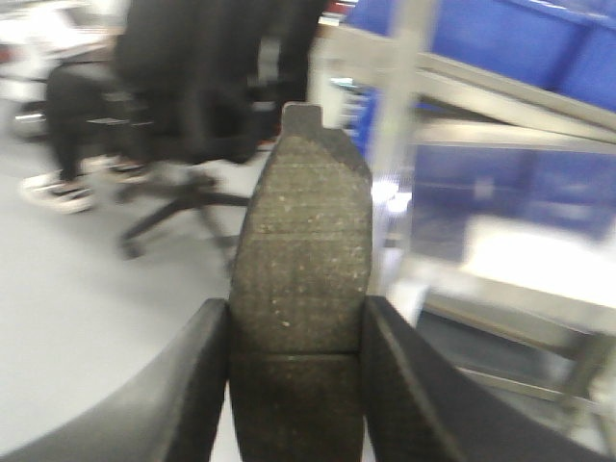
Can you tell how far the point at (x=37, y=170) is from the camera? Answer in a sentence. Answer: The photo places the point at (x=37, y=170) at a depth of 218.9 cm.
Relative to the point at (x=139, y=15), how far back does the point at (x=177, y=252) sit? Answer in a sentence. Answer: Depth-wise, the point at (x=177, y=252) exceeds the point at (x=139, y=15) by 61.2 cm.
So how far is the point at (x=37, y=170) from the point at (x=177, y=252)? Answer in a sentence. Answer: The actual distance between the point at (x=37, y=170) and the point at (x=177, y=252) is close to 88.7 cm.
